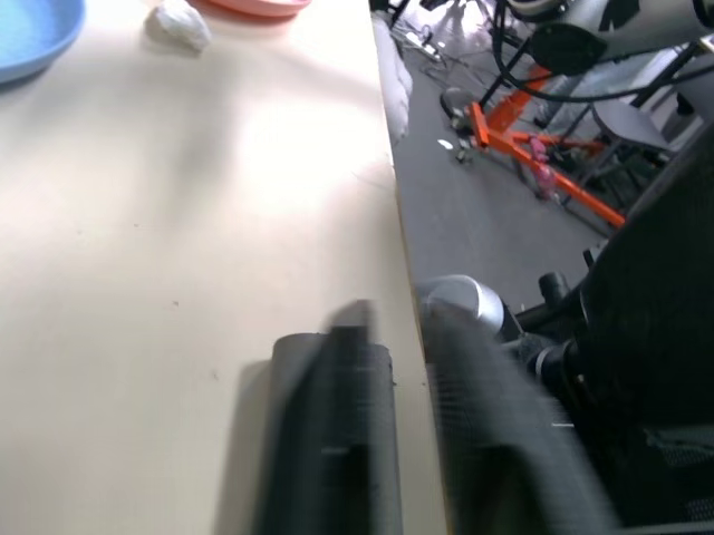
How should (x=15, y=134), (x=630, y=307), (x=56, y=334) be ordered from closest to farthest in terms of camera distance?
(x=56, y=334), (x=15, y=134), (x=630, y=307)

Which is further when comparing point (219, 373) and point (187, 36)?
point (187, 36)

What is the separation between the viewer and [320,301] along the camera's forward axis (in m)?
0.254

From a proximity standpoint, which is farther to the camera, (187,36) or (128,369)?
(187,36)

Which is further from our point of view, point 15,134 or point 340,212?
point 340,212

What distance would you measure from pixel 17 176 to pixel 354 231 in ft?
0.617

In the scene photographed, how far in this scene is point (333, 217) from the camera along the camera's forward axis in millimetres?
299

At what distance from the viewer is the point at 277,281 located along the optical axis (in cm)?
24.7

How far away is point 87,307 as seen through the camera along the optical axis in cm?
19.2

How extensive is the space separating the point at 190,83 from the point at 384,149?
160 mm

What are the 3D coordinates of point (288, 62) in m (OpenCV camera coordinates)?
(-0.062, -0.186, 0.388)

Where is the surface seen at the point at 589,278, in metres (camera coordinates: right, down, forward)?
(0.184, 0.006, 0.348)

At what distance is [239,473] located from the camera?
0.181 meters

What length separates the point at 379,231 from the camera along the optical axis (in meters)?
0.313

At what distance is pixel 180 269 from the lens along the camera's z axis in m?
0.223

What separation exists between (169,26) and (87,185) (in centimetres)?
16.9

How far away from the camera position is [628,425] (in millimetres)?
320

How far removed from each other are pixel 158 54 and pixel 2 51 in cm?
9.6

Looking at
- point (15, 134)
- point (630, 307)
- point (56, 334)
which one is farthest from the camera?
point (630, 307)

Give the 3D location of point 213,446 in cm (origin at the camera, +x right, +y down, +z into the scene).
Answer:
(-6.1, 7.4, 18.4)

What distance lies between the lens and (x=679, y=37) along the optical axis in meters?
0.319

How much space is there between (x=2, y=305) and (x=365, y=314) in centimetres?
16.7

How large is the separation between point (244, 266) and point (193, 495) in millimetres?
116
